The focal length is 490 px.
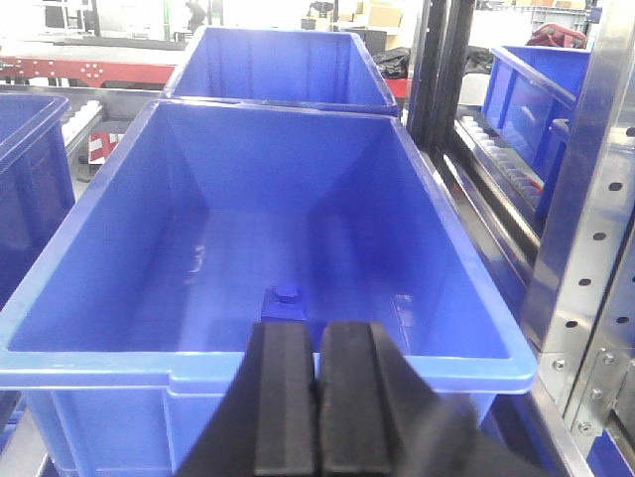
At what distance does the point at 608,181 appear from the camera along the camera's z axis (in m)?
0.437

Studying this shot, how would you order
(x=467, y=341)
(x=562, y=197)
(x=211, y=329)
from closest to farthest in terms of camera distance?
1. (x=467, y=341)
2. (x=562, y=197)
3. (x=211, y=329)

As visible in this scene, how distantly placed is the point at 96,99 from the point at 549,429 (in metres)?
1.017

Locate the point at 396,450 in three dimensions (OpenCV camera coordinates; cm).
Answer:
(1.2, 3.4, 7.4)

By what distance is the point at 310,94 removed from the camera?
1.128 m

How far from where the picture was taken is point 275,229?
0.733 m

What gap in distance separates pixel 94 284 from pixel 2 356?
0.496 ft

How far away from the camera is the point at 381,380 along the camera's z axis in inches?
3.55

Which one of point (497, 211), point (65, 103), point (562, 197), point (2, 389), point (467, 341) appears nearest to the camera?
point (2, 389)

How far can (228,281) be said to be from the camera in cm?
62.0

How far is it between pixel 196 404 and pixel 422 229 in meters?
0.303

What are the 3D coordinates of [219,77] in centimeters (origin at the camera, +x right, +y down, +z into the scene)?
(-21.6, -31.7, 107.8)

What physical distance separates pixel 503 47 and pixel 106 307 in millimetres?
1009

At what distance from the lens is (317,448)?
74 millimetres

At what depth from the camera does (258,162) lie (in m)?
0.726

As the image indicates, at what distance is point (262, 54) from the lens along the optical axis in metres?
1.080

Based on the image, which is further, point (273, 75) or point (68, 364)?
point (273, 75)

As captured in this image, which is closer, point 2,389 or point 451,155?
point 2,389

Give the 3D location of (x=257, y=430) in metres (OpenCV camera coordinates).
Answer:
(-0.010, 0.033, 0.077)

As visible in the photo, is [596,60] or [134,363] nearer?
[134,363]

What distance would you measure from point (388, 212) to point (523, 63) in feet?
1.902

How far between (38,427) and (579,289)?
1.561 ft

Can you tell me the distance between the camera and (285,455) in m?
0.071
